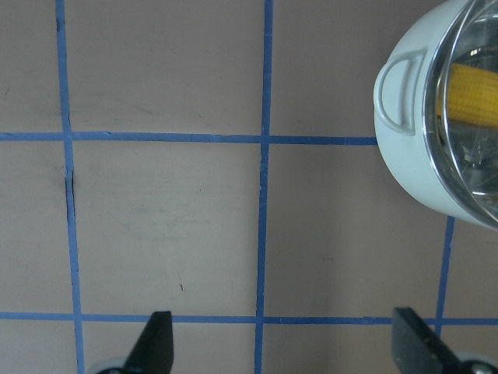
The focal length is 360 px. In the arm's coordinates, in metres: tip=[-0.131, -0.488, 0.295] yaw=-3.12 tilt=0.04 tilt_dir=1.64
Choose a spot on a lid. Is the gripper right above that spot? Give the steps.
Lid: pixel (461, 109)
Where the gripper would land: (260, 199)
Gap right in the picture ≈ 0.196 m
Gap up in the picture ≈ 0.103 m
Picture right, in the arm's axes = (cos(yaw), sin(yaw)) = (cos(-3.12), sin(-3.12)) = (-1.000, -0.022)
Picture up, in the arm's axes = (-sin(yaw), cos(yaw)) = (0.022, -1.000)
Move = gap right × picture right + gap up × picture up = 0.196 × (-1.000, -0.022) + 0.103 × (0.022, -1.000) = (-0.194, -0.107) m
Goal = tip + move = (-0.131, -0.488) + (-0.194, -0.107) = (-0.325, -0.595) m
Distance to move = √((-0.194)² + (-0.107)²) = 0.222 m
Lined up (within 0.02 m)? 0.222 ≥ 0.02, so no
